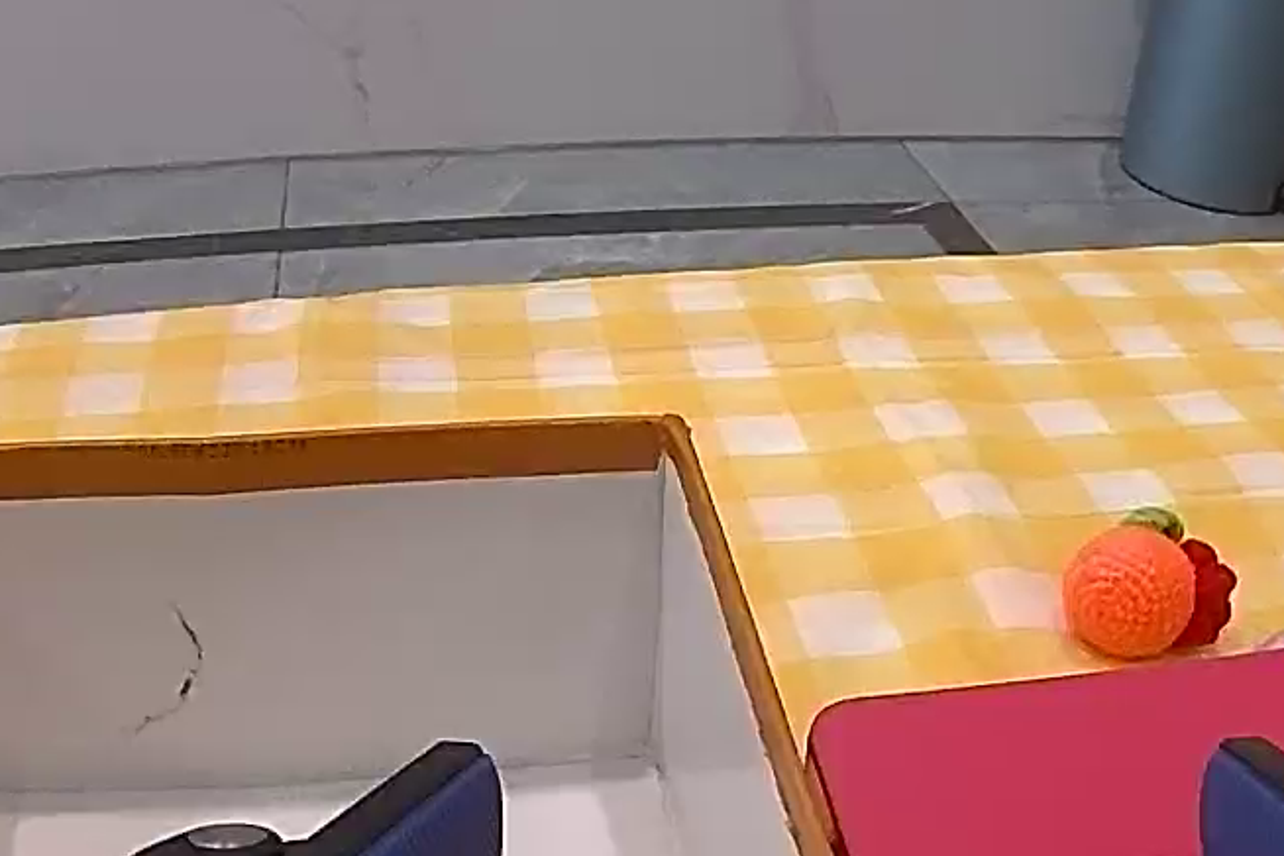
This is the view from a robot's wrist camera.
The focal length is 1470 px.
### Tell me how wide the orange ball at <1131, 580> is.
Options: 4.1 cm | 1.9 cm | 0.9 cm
4.1 cm

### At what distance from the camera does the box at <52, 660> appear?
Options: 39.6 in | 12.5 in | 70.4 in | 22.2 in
12.5 in

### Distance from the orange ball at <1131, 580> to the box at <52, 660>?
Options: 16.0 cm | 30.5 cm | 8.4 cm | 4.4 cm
30.5 cm

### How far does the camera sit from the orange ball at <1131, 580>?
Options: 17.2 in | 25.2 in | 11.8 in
17.2 in

